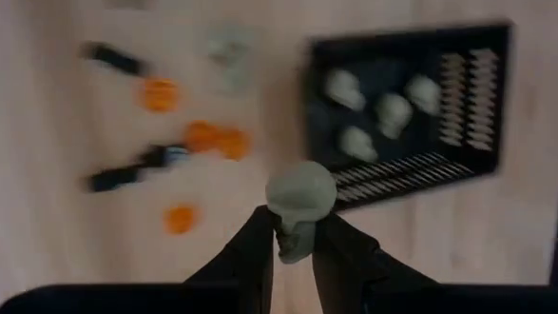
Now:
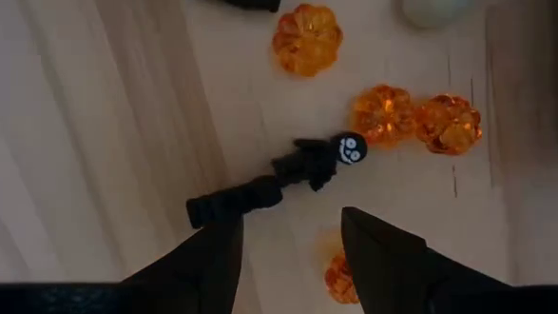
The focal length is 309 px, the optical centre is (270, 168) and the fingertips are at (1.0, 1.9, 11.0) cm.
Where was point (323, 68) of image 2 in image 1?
[171, 108]
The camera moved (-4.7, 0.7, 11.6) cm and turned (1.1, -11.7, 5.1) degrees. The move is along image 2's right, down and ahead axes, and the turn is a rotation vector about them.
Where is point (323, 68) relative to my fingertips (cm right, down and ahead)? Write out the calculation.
Same point in image 1: (171, 108)
Lens distortion: small
Without the rotation = (171, 108) rotated by (-1.1, 11.7, -5.1) degrees = (233, 123)
Disparity in x = 233 - 323 = -90 px
Pixels from centre = 233 - 270 = -37 px
Depth = (focal length * move right - pixels from centre * move ahead) / disparity = (309 * (-4.7) - (-37) * 11.6) / (-90) = (-1452.3 - (-429.2)) / (-90) = -1023.1 / (-90) = 11.4 cm
Right of the camera = (x - centre x) * depth / focal length = (323 - 270) * 11.4 / 309 = 2.0 cm
Down from the camera = (y - centre y) * depth / focal length = (68 - 168) * 11.4 / 309 = -3.7 cm
Offset = (right, down, depth) - fingertips = (2.0, -3.7, 11.4) - (1.0, 1.9, 11.0) = (1.0, -5.6, 0.4) cm
Between the fingers? no
